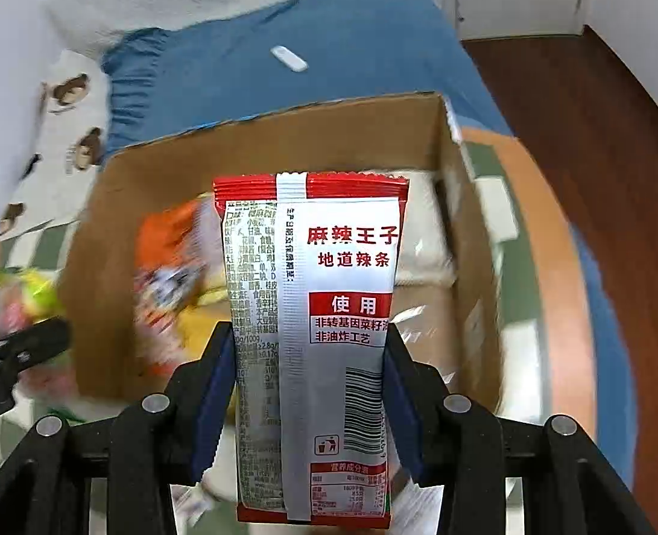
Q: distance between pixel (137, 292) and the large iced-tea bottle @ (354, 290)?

I don't see the large iced-tea bottle anywhere in the frame.

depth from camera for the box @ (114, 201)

0.335 metres

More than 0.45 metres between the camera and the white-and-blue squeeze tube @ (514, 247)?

I can't answer that: there isn't a white-and-blue squeeze tube in the photo.

